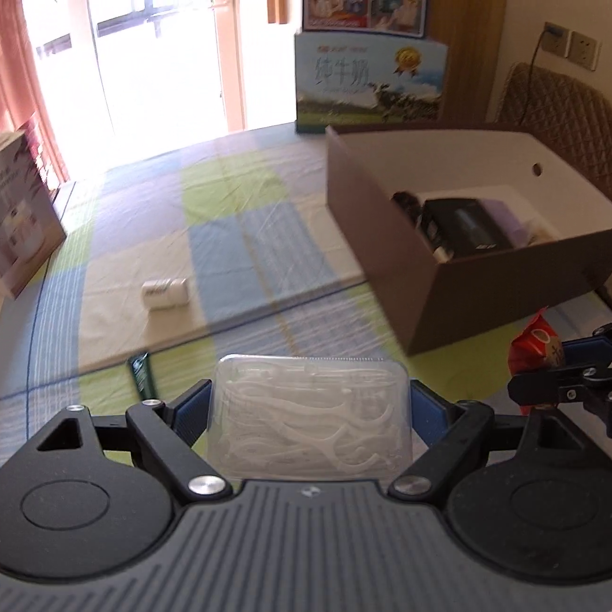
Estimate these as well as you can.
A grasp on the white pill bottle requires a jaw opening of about 3.0 cm.
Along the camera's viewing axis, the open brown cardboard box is 33.2 cm out.
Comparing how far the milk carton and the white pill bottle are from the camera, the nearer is the white pill bottle.
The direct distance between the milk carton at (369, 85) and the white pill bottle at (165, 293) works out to 49.1 cm.
